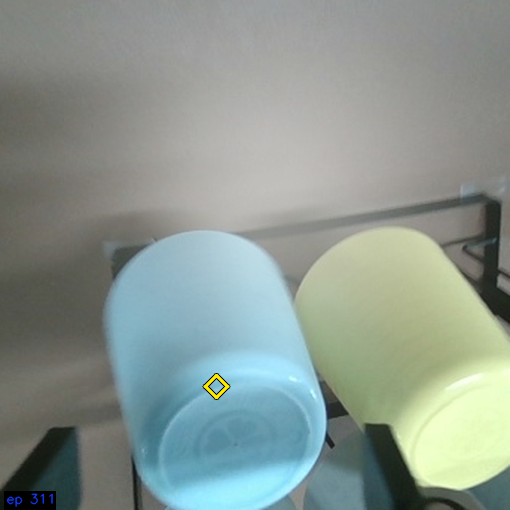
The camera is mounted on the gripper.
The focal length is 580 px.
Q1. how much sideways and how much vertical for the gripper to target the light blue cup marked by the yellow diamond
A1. Left by 0.2cm and up by 1.8cm

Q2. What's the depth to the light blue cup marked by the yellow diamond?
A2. 16.1cm

